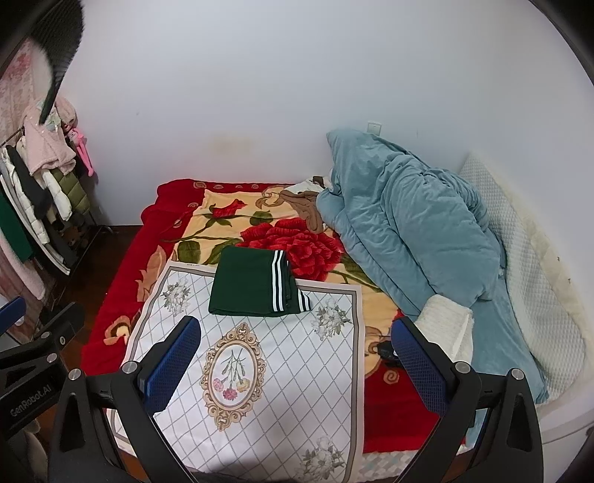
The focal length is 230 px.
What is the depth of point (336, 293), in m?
0.867
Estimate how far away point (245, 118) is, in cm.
101.5
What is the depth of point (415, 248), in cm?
76.1
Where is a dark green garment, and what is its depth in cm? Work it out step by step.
Position in the image: (254, 281)
Edges: (214, 279), (296, 283)
Span in pixels = sqrt((296 - 214)**2 + (283 - 279)**2) = 82 px
Physical span ~ 30.2 cm
Depth = focal length * physical span / span in pixels = 230 * 30.2 / 82 = 84.7 cm
